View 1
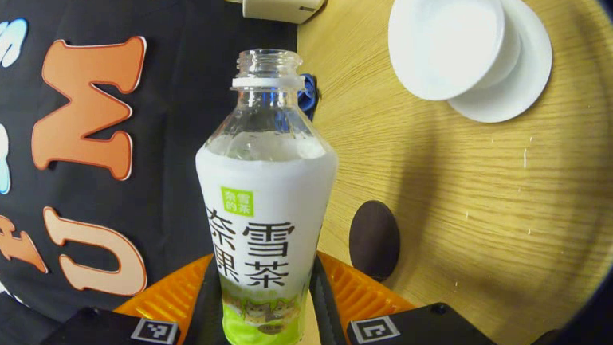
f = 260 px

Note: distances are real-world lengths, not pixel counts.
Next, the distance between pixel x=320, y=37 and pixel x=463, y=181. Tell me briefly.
About 0.407 meters apart.
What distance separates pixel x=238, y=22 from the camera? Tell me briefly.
0.501 meters from the camera.
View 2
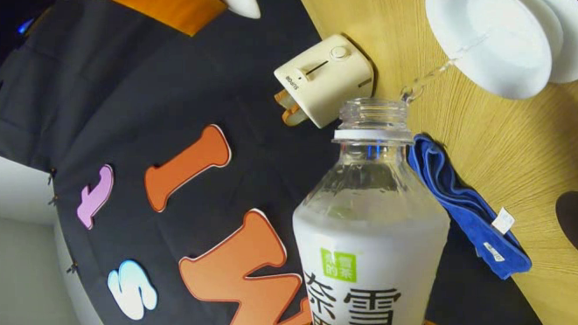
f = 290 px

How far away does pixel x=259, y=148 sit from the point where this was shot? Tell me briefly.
Roughly 0.721 meters.
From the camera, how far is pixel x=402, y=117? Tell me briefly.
Approximately 0.093 meters.
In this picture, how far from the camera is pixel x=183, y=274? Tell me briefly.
Roughly 0.672 meters from the viewpoint.
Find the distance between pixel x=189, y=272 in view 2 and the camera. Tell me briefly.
Somewhere near 0.666 meters.
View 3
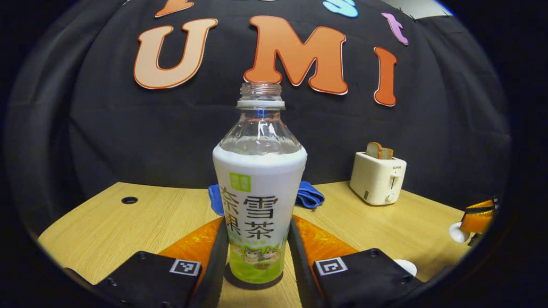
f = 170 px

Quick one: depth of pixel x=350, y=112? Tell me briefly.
Maybe 0.575 meters.
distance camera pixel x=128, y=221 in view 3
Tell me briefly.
Depth: 0.260 meters.
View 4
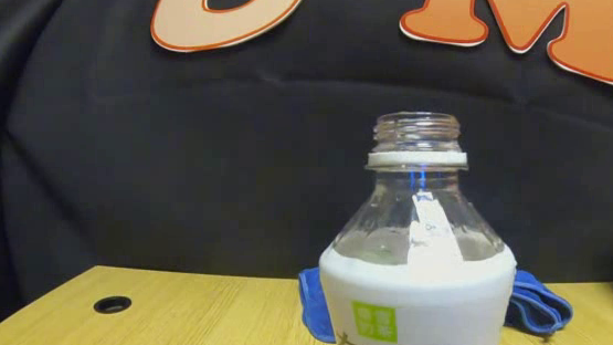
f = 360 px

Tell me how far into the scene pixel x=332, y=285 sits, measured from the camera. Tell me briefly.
It's roughly 0.084 meters from the lens.
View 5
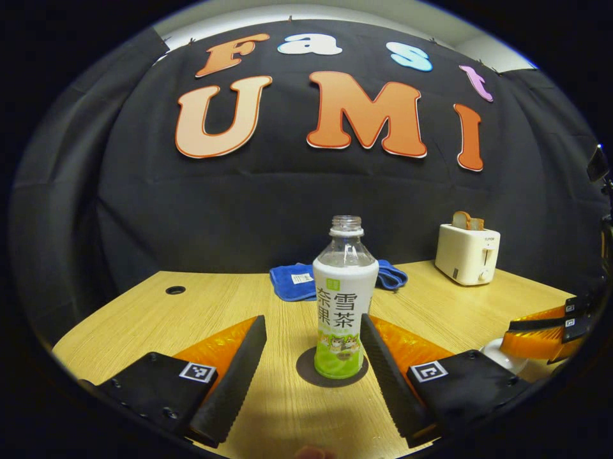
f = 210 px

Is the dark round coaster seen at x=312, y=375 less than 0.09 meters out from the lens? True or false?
false
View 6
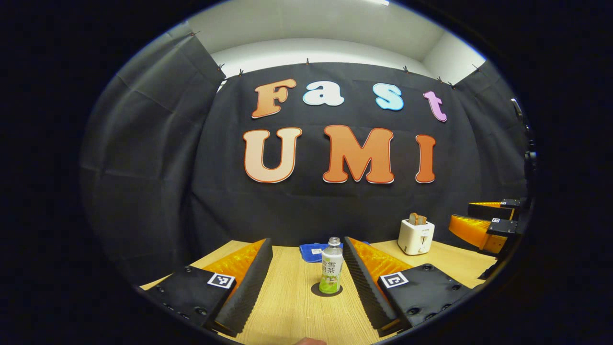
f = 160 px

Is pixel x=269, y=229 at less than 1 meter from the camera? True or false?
true
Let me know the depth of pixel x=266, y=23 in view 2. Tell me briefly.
I'd say 0.654 meters.
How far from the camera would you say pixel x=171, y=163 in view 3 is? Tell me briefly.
Roughly 0.475 meters from the viewpoint.
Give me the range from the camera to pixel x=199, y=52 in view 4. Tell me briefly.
Roughly 0.479 meters.
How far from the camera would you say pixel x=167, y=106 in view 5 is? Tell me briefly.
Somewhere near 0.453 meters.
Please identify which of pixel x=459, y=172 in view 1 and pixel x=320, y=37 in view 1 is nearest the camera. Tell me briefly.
Looks like pixel x=459, y=172 in view 1.
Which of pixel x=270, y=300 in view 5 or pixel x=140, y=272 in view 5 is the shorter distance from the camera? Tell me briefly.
Pixel x=270, y=300 in view 5, it seems.
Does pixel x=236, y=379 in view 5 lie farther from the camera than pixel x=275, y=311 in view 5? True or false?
false
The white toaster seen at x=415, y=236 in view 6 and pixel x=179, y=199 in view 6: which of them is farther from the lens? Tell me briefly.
Pixel x=179, y=199 in view 6, by depth.
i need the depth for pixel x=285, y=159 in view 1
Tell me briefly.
Around 0.081 meters.
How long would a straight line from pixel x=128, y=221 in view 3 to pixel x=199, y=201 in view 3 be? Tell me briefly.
Looks like 0.222 meters.
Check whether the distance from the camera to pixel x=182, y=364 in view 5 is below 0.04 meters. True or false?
false
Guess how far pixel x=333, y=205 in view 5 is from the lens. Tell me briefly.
0.527 meters, roughly.
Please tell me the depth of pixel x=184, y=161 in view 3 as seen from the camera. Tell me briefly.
The depth is 0.483 meters.
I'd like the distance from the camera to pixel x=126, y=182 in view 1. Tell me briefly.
The depth is 0.466 meters.
